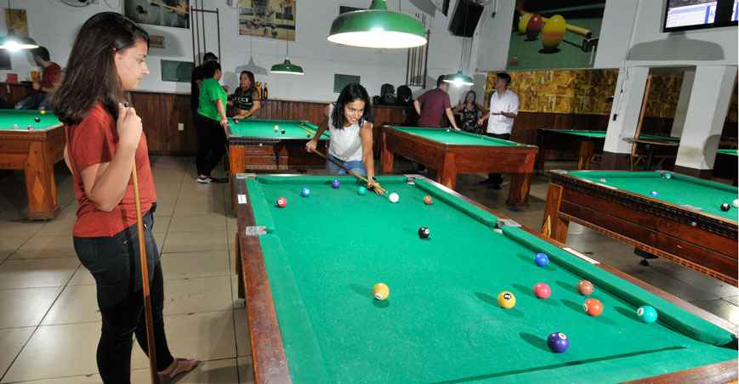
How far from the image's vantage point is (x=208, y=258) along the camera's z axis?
316 cm

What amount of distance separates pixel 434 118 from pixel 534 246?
4.99 meters

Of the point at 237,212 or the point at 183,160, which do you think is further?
the point at 183,160

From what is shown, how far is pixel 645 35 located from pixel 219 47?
21.2 feet

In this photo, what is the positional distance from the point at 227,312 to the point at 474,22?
8.10 meters

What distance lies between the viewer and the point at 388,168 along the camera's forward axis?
620 cm

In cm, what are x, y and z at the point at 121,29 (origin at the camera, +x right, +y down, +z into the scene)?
(-72, -47, 121)

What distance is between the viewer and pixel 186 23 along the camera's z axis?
707 centimetres

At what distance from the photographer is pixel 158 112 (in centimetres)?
717

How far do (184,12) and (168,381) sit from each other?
6851 millimetres

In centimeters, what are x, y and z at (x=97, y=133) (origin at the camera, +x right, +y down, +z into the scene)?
(-76, -16, 116)

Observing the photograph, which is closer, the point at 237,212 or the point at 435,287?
the point at 435,287

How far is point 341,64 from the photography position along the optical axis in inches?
318

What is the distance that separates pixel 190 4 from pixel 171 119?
6.43 feet

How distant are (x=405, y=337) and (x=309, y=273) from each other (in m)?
0.46

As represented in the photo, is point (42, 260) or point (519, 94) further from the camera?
point (519, 94)

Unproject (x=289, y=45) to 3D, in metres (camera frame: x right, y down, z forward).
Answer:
(-1.47, -2.71, 7.69)

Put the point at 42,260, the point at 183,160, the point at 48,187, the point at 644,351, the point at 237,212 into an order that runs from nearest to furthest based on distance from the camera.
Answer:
the point at 644,351 → the point at 237,212 → the point at 42,260 → the point at 48,187 → the point at 183,160

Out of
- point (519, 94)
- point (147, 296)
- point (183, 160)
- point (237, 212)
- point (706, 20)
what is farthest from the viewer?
point (519, 94)

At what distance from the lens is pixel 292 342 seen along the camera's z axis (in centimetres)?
98

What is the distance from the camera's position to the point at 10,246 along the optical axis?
3158mm

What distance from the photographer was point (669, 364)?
3.31 ft

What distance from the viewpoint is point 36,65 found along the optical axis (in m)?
6.55
